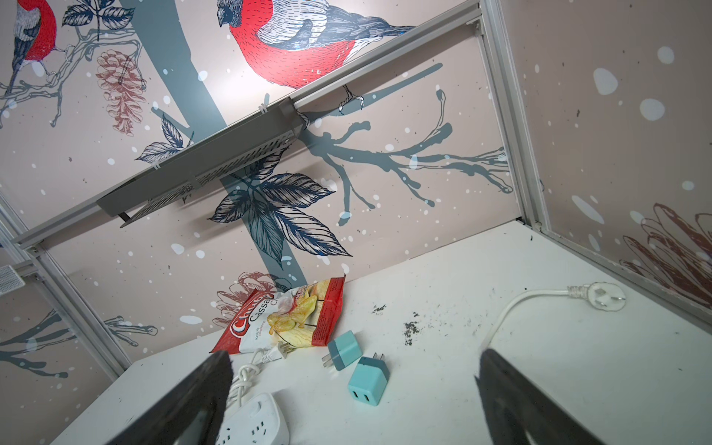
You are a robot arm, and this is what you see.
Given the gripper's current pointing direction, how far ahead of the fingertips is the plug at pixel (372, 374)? 143 mm
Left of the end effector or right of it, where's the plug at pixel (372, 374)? right
